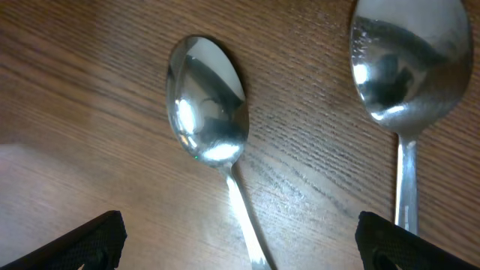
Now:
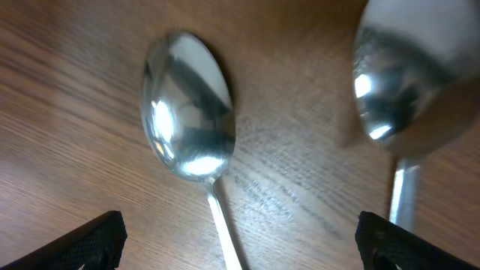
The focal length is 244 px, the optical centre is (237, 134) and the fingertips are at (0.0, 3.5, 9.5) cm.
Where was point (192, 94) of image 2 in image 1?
[210, 90]
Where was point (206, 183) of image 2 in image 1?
[225, 167]
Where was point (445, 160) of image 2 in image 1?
[441, 135]
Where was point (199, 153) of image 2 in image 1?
[218, 140]
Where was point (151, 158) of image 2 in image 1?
[176, 149]
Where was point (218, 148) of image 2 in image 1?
[235, 135]
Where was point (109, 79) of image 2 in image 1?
[138, 81]
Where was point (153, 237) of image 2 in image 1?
[179, 222]
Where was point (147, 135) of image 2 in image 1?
[172, 129]
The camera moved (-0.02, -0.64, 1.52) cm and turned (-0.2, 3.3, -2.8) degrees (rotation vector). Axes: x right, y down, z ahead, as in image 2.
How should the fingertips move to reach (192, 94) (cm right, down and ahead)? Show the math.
In image 1: (210, 90)
Lens distortion: small
Without the rotation = (210, 90) rotated by (0.2, -3.3, 2.8) degrees = (198, 87)
Parallax in y = 87 - 94 = -7 px, too small to triangulate
Depth ~ 10.2 cm
Right of the camera = (x - centre x) * depth / focal length = (192 - 237) * 10.2 / 244 = -1.9 cm
Down from the camera = (y - centre y) * depth / focal length = (94 - 134) * 10.2 / 244 = -1.7 cm
Offset = (right, down, depth) - fingertips = (-1.9, -1.7, 10.2) - (0.0, 3.5, 9.5) = (-1.9, -5.2, 0.7) cm
If I closed now, would that point be between the fingertips? no
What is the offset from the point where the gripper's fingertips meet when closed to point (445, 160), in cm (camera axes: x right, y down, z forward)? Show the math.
In image 1: (441, 135)
Lens distortion: small
Without the rotation = (441, 135) rotated by (0.2, -3.3, 2.8) degrees = (418, 143)
Parallax in x = 418 - 445 = -27 px
Pixels from centre = 418 - 237 = 181 px
Depth = (focal length * move right - pixels from centre * move ahead) / parallax = (244 * (-0.02) - 181 * 1.52) / (-27) = (-4.88 - 275.12) / (-27) = -280 / (-27) = 10.4 cm
Right of the camera ~ 9.0 cm
Down from the camera ~ 1.2 cm
Offset = (right, down, depth) - fingertips = (9.0, 1.2, 10.4) - (0.0, 3.5, 9.5) = (9.0, -2.3, 0.9) cm
If I closed now, would that point be between the fingertips? no
